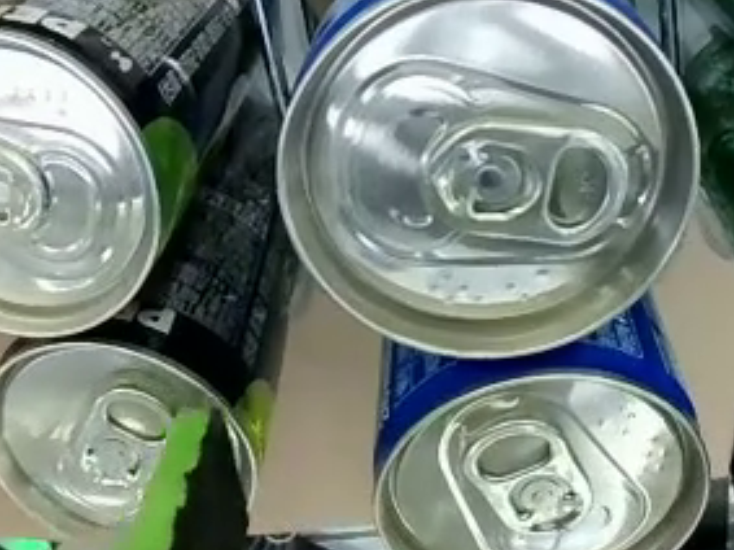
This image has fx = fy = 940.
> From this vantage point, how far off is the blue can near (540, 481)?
Somewhere near 13.7 centimetres.
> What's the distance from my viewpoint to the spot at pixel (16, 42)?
Close to 12.6 centimetres.
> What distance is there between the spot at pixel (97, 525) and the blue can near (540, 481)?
It's about 8.9 centimetres.
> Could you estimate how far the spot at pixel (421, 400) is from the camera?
Roughly 13.2 centimetres.
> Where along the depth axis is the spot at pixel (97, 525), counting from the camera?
17.5 centimetres.
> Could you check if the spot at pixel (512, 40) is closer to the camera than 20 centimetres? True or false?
true
